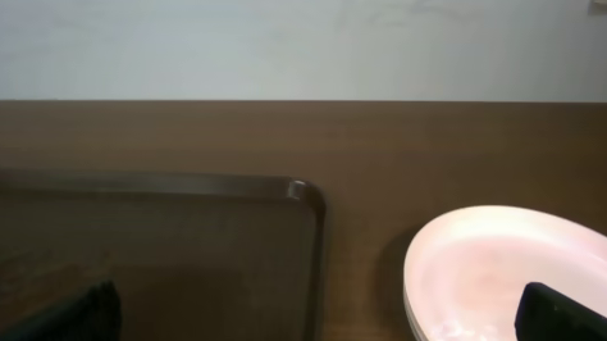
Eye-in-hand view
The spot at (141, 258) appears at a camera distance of 0.35 meters.
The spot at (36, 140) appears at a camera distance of 0.53 meters.
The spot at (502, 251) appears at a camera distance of 0.33 meters.
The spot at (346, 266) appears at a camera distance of 0.33 meters.
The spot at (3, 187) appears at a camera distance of 0.44 meters.
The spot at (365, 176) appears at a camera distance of 0.44 meters.
